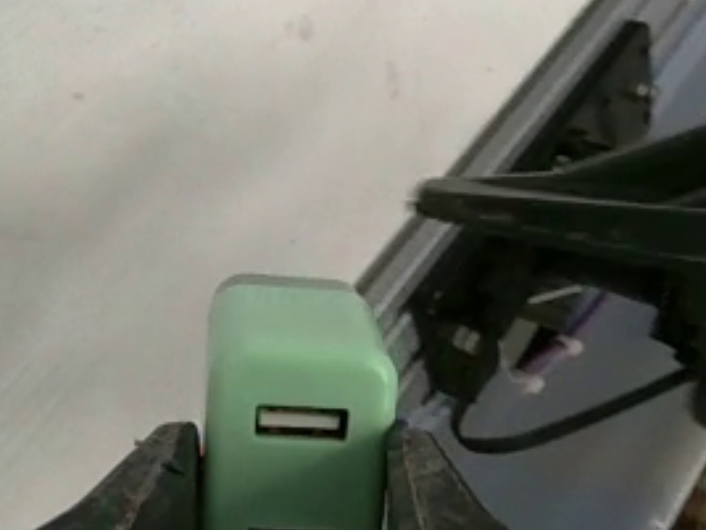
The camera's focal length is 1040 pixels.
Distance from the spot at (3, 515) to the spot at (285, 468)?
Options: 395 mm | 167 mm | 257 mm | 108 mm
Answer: 167 mm
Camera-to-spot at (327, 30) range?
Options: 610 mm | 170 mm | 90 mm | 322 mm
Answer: 322 mm
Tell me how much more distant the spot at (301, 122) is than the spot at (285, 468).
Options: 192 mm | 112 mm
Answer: 192 mm
